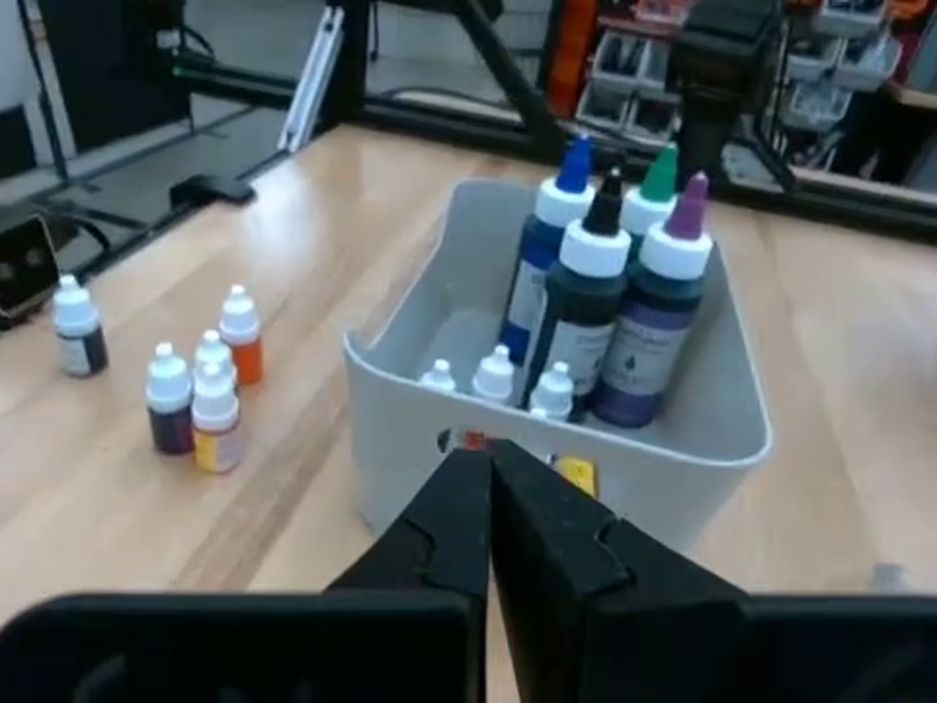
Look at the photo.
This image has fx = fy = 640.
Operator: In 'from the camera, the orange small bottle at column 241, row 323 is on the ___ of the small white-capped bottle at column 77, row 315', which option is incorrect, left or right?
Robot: left
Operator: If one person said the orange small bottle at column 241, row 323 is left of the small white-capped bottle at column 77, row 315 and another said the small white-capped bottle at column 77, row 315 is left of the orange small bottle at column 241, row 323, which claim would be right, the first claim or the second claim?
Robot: the second claim
